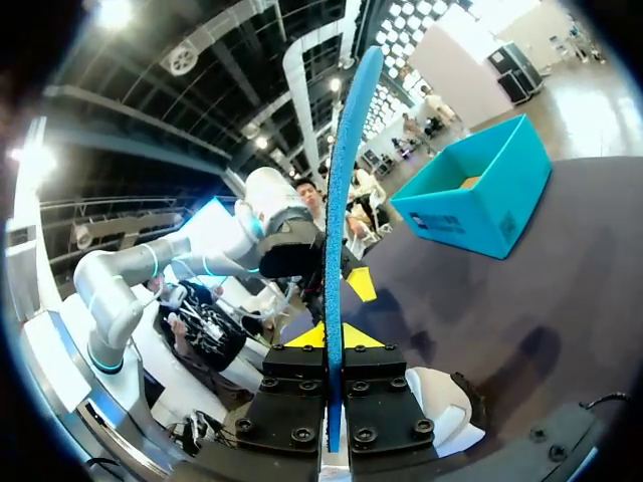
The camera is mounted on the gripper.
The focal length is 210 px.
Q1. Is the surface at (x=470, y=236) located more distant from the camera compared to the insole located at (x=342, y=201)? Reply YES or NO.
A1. YES

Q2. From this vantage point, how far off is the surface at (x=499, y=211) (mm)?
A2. Estimated at 256 millimetres.

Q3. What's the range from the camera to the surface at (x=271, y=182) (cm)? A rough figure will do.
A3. I'd say 40 centimetres.

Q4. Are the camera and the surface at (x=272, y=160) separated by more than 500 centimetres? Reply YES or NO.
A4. YES

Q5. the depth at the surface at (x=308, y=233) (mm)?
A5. Approximately 322 millimetres.

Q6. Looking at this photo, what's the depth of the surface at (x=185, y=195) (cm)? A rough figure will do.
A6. The camera is 505 centimetres from the surface at (x=185, y=195).

